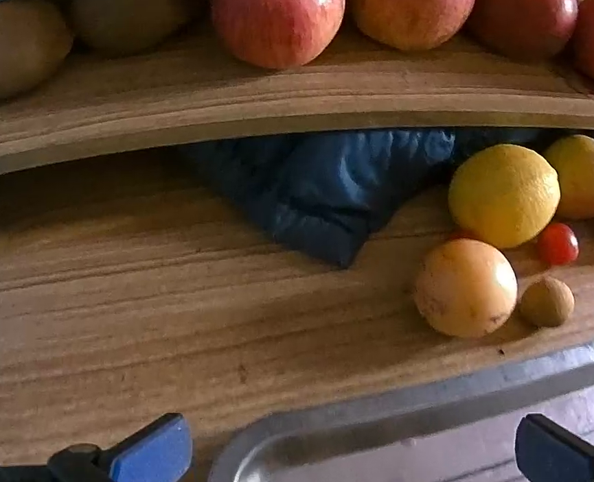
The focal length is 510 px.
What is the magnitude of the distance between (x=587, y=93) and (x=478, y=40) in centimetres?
7.7

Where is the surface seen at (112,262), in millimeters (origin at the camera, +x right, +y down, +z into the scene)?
(-94, 10, 248)

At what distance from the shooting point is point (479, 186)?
0.251 m

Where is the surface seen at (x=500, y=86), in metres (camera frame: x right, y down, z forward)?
(0.110, -0.089, 0.258)

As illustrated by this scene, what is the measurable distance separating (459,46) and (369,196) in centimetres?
10.6

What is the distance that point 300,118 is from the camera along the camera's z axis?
22.8 centimetres

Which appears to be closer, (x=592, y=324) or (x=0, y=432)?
(x=0, y=432)

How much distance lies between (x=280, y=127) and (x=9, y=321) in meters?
0.164

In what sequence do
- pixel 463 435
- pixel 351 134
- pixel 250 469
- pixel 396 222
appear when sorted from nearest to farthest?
pixel 250 469
pixel 463 435
pixel 351 134
pixel 396 222

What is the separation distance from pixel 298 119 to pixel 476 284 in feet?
0.362

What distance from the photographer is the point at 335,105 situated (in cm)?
23.2

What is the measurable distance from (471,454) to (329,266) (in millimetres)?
117

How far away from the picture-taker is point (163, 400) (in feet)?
0.703

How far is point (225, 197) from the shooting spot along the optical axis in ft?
0.904

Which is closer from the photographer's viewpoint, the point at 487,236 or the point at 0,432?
the point at 0,432

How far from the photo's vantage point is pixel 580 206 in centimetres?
27.6

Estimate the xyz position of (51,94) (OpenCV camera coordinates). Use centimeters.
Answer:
(-11.8, -7.2, 21.6)

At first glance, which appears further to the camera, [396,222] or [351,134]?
[396,222]

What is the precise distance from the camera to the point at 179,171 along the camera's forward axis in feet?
0.926

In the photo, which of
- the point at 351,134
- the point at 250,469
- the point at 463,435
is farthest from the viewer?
the point at 351,134

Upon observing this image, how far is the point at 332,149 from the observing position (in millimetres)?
244

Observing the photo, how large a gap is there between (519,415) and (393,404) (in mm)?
69

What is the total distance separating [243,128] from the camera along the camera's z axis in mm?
225
